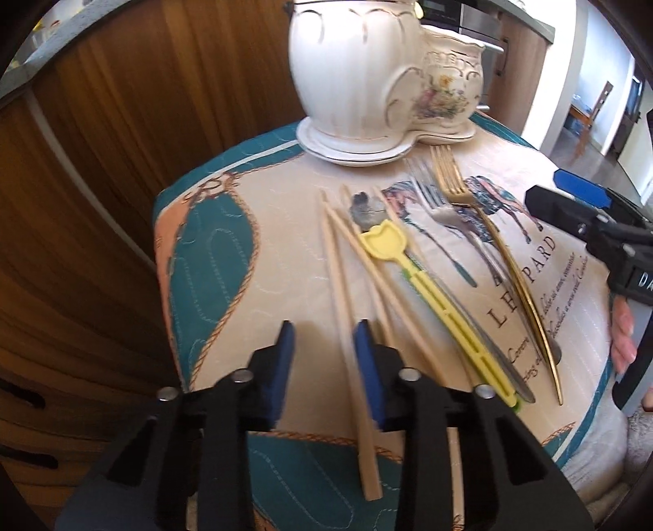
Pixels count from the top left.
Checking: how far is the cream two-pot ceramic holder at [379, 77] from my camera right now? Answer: That's 11.3 centimeters.
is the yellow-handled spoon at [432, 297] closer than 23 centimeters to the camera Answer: yep
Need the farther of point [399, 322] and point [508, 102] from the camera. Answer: It's point [508, 102].
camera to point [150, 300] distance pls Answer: About 45.4 centimeters.
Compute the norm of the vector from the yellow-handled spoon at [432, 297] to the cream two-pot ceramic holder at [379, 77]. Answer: I get 12.9 centimeters.
